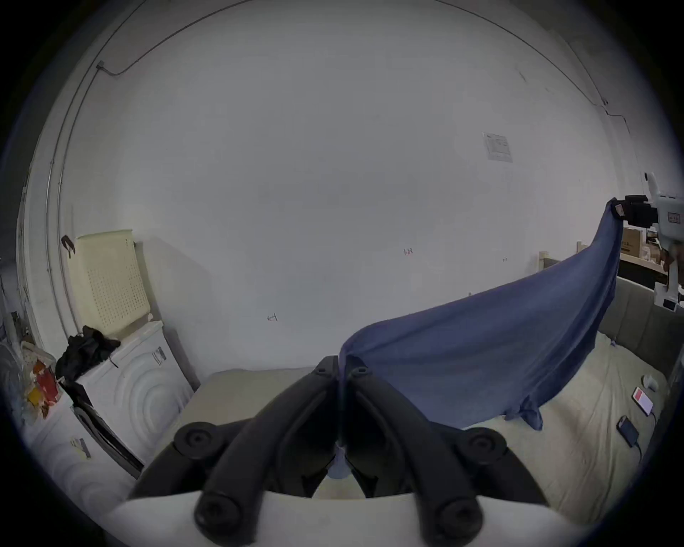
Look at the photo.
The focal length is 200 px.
Pixel (278, 151) vs pixel (241, 289): is the first one farther from the camera? (Y/N) N
Pixel (336, 99) vs pixel (172, 300): is the first one farther from the camera? (Y/N) N
Give me the depth of pixel (411, 126). Report lengths in centimetres. Round it. 72 centimetres
What is the Euclidean distance between pixel (278, 151) and pixel (172, 300)? Report lengths in centimetres. Round it. 91 centimetres
Depth reading at pixel (307, 247)? Report lengths in centimetres. Round it. 82 centimetres
